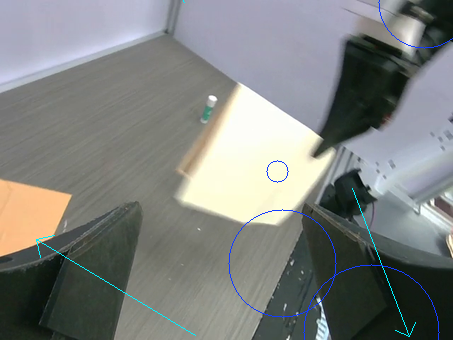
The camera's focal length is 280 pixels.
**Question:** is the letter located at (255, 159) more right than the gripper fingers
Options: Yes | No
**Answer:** Yes

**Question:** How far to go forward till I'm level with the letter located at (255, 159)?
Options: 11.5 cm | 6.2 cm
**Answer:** 11.5 cm

